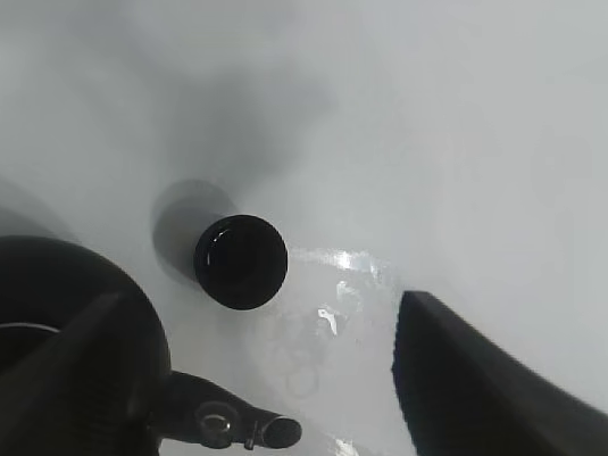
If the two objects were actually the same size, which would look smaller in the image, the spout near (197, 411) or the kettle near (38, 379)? the spout
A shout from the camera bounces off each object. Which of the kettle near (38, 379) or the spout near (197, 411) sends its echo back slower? the spout
